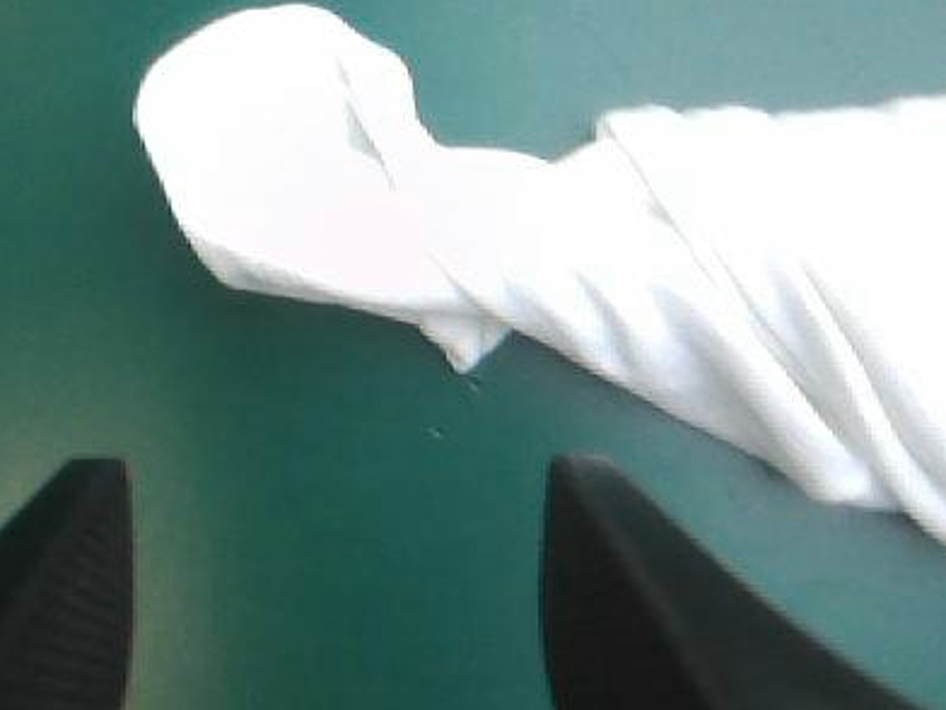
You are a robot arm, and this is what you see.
Input: How far apart are the fingertips and the white cloth @ (865, 293), in centimeters?
Output: 15.7
